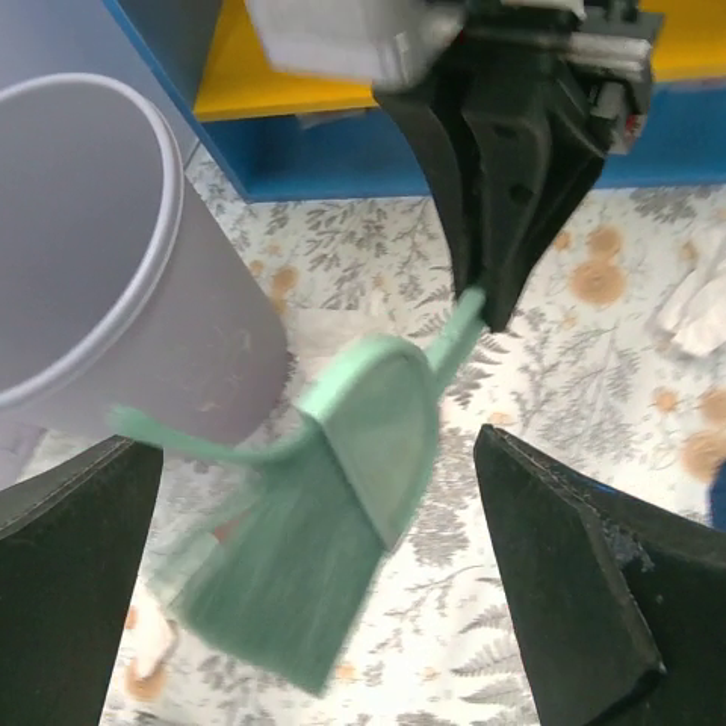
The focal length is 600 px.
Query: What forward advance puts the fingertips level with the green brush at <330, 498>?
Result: ~0.7 cm
